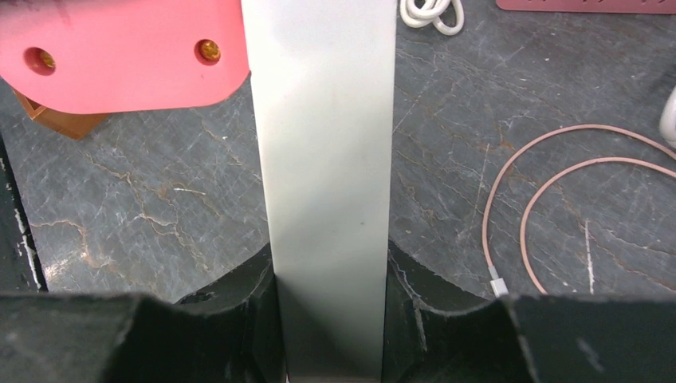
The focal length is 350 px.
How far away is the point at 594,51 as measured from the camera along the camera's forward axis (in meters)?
0.284

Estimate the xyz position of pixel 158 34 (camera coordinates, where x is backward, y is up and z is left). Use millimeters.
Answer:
(-72, 33, 38)

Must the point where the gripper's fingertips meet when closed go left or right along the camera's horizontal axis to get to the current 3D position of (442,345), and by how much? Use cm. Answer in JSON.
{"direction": "right", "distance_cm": 1.8}

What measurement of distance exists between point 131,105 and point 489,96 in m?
0.280

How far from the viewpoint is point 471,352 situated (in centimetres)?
4.7

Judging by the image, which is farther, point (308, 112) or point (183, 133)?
point (183, 133)

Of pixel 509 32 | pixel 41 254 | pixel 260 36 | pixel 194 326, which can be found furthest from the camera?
pixel 41 254

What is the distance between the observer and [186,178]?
1.051 feet

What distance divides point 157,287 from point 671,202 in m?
0.403

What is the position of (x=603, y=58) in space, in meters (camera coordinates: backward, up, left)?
(-0.281, 0.110, -0.220)

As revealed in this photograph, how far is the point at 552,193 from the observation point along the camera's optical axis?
10.21 inches

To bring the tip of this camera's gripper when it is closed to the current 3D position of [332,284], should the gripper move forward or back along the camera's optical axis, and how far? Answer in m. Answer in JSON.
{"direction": "back", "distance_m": 0.054}

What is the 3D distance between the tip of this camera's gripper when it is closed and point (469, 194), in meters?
0.162

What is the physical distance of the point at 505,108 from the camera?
0.284 metres

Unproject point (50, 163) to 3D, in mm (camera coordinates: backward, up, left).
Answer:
(-355, 30, 297)

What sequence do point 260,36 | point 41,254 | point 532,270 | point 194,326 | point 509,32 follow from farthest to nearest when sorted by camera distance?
point 41,254
point 509,32
point 532,270
point 260,36
point 194,326

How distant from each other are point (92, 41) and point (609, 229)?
30.8cm

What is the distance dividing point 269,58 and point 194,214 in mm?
266

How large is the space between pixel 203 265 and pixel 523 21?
35.2 cm

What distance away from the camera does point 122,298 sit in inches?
1.37

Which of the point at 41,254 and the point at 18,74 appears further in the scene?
the point at 41,254

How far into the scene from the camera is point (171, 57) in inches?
2.95

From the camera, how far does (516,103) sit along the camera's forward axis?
11.17 inches

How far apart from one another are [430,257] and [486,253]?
4.1cm

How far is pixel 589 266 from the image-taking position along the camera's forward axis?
0.792ft

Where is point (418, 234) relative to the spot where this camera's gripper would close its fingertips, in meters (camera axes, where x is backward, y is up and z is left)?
(-0.119, -0.016, -0.066)

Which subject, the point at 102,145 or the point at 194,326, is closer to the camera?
the point at 194,326
